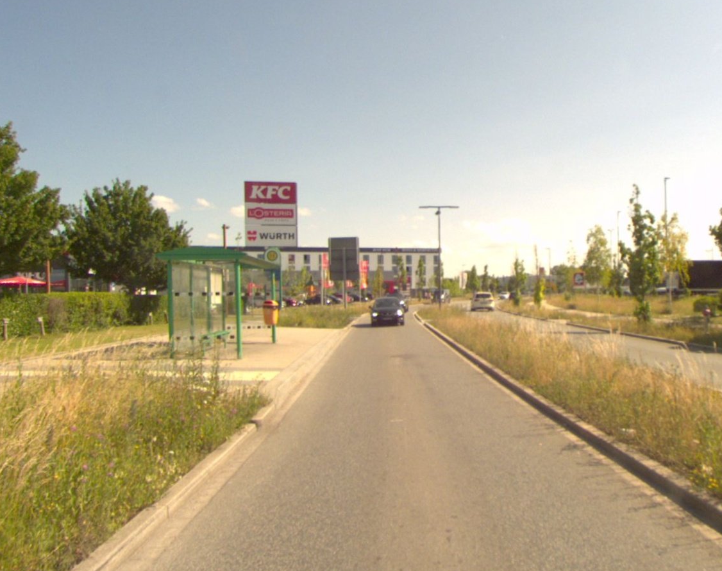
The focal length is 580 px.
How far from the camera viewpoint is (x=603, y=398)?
21.2ft

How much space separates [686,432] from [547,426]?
9.01 ft

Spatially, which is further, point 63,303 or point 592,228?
point 592,228

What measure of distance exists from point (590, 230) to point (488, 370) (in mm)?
40979

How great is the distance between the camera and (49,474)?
4.11 metres

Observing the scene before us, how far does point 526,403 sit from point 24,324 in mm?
16789

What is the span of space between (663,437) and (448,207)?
33103mm

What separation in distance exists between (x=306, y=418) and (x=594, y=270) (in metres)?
44.4

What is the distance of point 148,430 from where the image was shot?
6193 mm

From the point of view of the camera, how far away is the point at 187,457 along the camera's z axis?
5.96 m

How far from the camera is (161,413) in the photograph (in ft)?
20.6

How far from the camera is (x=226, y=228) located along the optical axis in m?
38.6

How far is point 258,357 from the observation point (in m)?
15.3

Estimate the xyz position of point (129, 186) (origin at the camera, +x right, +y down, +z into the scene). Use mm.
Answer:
(-10188, -4435, 28939)

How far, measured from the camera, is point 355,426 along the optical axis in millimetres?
8011

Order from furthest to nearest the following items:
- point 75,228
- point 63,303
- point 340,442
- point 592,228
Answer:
point 592,228
point 75,228
point 63,303
point 340,442

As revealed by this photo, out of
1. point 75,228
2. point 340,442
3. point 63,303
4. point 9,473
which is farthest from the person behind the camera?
point 75,228

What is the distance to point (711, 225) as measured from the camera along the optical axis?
2679 cm

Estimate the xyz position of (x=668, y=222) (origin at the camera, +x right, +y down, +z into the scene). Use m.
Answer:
(20.07, -4.02, 35.35)

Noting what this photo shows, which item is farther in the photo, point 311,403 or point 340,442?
point 311,403

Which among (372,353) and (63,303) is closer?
(372,353)

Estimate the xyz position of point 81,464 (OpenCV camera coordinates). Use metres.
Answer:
(-1.96, 1.31, 4.52)

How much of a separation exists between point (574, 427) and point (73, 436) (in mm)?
5193
